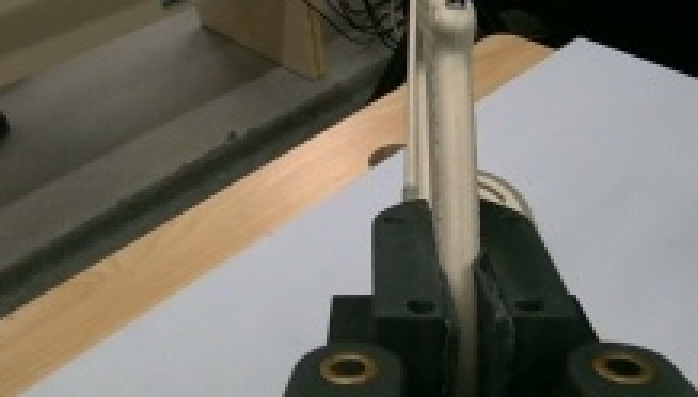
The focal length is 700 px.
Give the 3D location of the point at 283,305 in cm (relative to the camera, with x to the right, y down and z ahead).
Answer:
(-4.3, 7.2, 46.6)

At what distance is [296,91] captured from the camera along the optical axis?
6.081ft

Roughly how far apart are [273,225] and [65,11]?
3.473ft

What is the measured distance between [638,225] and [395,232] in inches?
16.98

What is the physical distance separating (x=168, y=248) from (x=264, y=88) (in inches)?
54.37

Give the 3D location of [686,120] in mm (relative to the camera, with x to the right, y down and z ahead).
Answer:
(285, -66, 575)

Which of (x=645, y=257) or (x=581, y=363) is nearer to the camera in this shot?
(x=581, y=363)

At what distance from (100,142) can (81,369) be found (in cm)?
141.9

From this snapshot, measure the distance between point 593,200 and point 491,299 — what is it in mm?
461

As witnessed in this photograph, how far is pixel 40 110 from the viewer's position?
192.9cm

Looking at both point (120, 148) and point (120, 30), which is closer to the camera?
point (120, 30)

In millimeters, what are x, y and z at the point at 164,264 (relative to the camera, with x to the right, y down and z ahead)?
(-141, 51, 538)

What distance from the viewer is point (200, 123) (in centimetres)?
178.7

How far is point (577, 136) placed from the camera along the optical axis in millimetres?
575

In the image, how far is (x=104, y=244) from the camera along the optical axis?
147.1 cm

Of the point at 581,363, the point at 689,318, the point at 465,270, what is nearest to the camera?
the point at 581,363

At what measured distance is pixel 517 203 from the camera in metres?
0.509

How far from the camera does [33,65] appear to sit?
1417 millimetres

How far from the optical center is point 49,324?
502 mm

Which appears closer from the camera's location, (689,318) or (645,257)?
(689,318)

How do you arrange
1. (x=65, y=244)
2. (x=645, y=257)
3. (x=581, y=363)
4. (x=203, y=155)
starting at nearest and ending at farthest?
(x=581, y=363) → (x=645, y=257) → (x=65, y=244) → (x=203, y=155)

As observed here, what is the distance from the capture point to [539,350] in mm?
77

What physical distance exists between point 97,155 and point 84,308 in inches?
51.17
